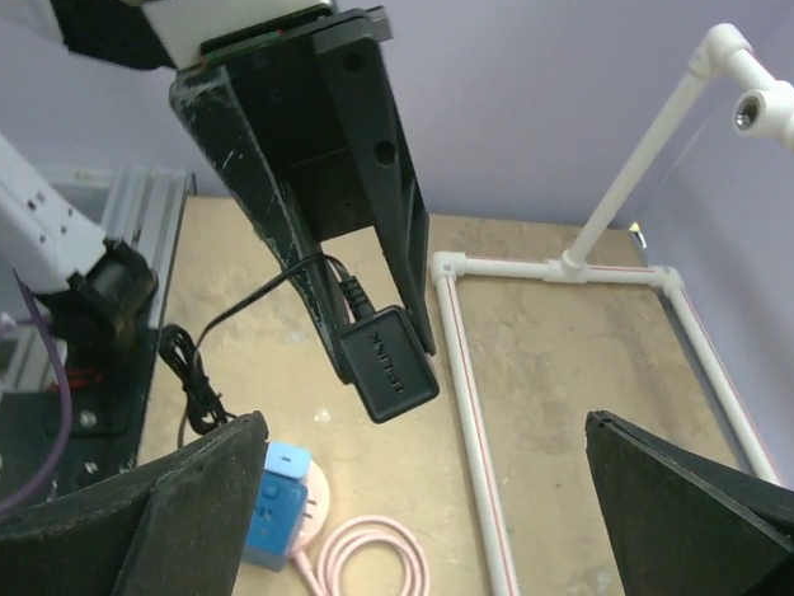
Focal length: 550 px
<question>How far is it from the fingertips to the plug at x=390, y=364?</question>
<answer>Roughly 3.7cm.</answer>
